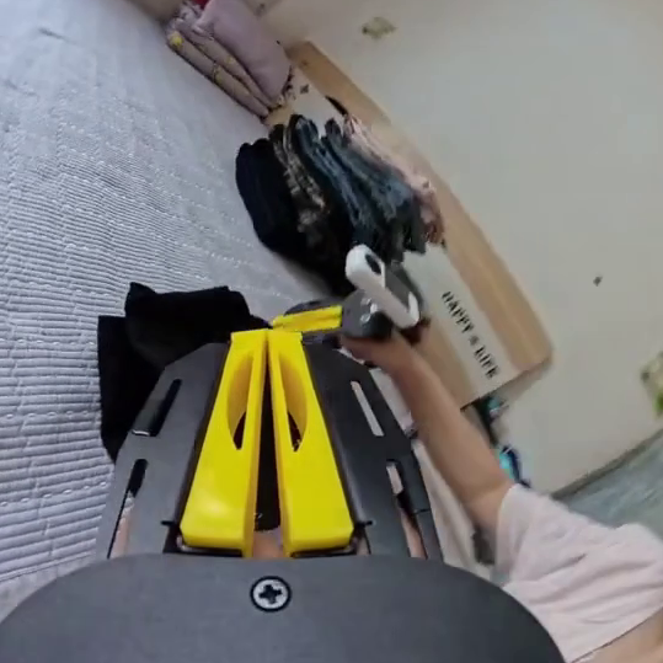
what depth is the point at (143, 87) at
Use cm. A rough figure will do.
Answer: 73 centimeters.
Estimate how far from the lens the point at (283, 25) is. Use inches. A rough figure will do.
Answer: 64 inches.
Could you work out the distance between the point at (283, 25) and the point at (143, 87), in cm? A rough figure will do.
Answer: 151 centimeters.
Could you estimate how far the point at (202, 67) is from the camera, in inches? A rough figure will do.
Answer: 50 inches.
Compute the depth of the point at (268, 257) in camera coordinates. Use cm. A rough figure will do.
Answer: 86 centimeters.
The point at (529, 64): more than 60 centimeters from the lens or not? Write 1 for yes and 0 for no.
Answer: 1
